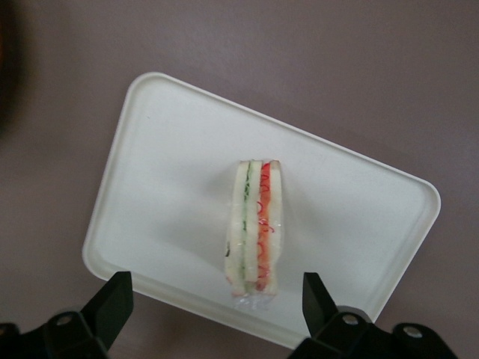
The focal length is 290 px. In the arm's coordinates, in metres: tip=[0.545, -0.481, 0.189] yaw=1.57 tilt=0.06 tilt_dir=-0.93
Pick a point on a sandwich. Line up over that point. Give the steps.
Sandwich: at (257, 224)
Where the gripper would land: (234, 210)
Gap right in the image ≈ 0.023 m
Gap up in the image ≈ -0.012 m
Image right, in the arm's axes = (cos(yaw), sin(yaw)) = (cos(1.57), sin(1.57)) = (0.001, 1.000)
Image up, in the arm's axes = (-sin(yaw), cos(yaw)) = (-1.000, 0.001)
Move = gap right * image right + gap up * image up = 0.023 * (0.001, 1.000) + (-0.012) * (-1.000, 0.001) = (0.012, 0.023) m
Goal = tip + move = (0.545, -0.481) + (0.012, 0.023) = (0.557, -0.458) m
Distance to move = sqrt(0.012^2 + 0.023^2) = 0.026 m
Lined up already (within 0.02 m)? 0.026 >= 0.02, so no
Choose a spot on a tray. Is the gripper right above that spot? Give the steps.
Tray: at (165, 172)
Where the gripper would land: (234, 210)
Gap right in the image ≈ -0.086 m
Gap up in the image ≈ 0.029 m
Image right, in the arm's axes = (cos(yaw), sin(yaw)) = (cos(1.57), sin(1.57)) = (0.001, 1.000)
Image up, in the arm's axes = (-sin(yaw), cos(yaw)) = (-1.000, 0.001)
Move = gap right * image right + gap up * image up = -0.086 * (0.001, 1.000) + 0.029 * (-1.000, 0.001) = (-0.029, -0.086) m
Goal = tip + move = (0.545, -0.481) + (-0.029, -0.086) = (0.516, -0.567) m
Distance to move = sqrt((-0.029)^2 + (-0.086)^2) = 0.091 m
Lined up (within 0.02 m)? 0.091 >= 0.02, so no
